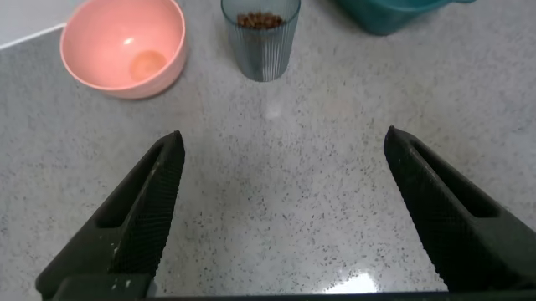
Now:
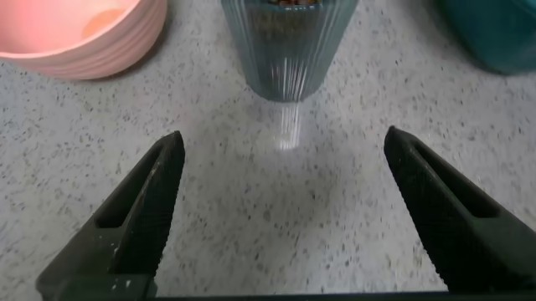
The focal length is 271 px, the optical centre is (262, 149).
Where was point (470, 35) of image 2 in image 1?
[360, 17]
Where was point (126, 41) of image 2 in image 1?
[176, 65]
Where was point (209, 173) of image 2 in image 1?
[240, 130]
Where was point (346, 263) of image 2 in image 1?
[329, 153]
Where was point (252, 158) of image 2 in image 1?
[261, 115]
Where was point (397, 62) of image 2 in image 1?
[327, 41]
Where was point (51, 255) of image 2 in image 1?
hidden
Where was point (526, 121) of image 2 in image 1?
[401, 56]
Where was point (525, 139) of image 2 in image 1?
[403, 66]
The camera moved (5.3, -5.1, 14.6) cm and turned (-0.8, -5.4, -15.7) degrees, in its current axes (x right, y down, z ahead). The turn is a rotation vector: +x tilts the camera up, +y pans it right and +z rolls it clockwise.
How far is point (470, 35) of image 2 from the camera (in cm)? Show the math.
In image 1: (360, 17)
Lens distortion: small
With the camera's turn undone = (360, 17) rotated by (0.8, 5.4, 15.7) degrees = (425, 43)
Shift in x = 425 - 470 = -45 px
Pixels from centre = 425 - 262 = 163 px
Depth = (focal length * move right - pixels from centre * move ahead) / shift = (271 * 5.3 - 163 * 14.6) / (-45) = (1436.3 - 2379.8) / (-45) = -943.5 / (-45) = 21.0 cm
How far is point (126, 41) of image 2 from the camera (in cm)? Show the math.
In image 1: (176, 65)
Lens distortion: small
With the camera's turn undone = (176, 65) rotated by (0.8, 5.4, 15.7) degrees = (228, 46)
Shift in x = 228 - 126 = 102 px
Pixels from centre = 228 - 262 = -34 px
Depth = (focal length * move right - pixels from centre * move ahead) / shift = (271 * 5.3 - (-34) * 14.6) / 102 = (1436.3 - (-496.4)) / 102 = 1932.7 / 102 = 18.9 cm
